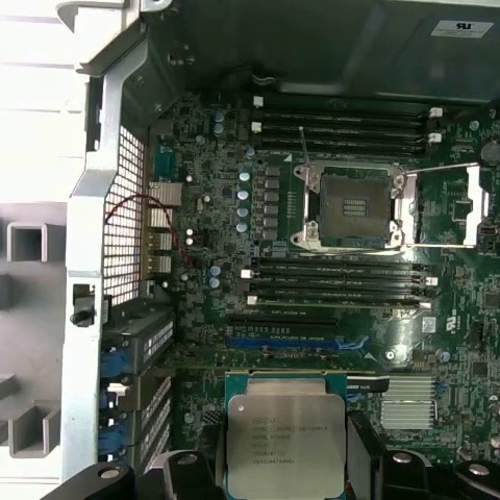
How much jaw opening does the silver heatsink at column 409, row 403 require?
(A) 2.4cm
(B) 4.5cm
B
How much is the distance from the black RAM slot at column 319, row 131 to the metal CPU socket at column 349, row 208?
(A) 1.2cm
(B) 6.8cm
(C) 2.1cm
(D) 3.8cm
B
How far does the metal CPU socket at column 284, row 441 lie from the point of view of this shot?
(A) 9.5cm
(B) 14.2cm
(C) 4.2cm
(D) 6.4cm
B
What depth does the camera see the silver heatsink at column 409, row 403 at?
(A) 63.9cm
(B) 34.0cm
B
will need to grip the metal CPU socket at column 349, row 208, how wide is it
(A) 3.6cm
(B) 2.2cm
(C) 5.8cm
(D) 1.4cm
C
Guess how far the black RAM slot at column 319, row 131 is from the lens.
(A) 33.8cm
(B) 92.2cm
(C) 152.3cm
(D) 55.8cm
A
